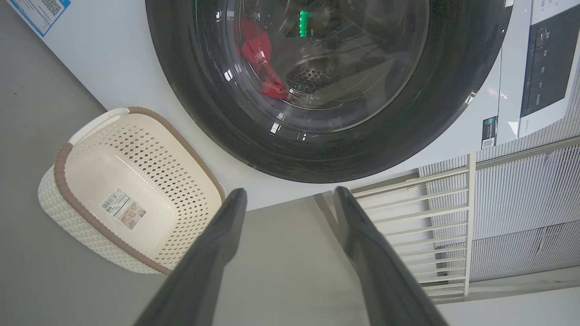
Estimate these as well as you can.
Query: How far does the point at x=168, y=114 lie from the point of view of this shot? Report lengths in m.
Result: 0.45 m
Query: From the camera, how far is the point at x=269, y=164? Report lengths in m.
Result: 0.45 m
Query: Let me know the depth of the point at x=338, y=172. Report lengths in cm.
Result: 44 cm
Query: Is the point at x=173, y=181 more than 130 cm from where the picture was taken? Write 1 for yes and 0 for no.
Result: 0
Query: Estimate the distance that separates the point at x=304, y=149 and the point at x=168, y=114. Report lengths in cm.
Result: 29 cm
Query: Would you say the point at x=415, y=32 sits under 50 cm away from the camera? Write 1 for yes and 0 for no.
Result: 1
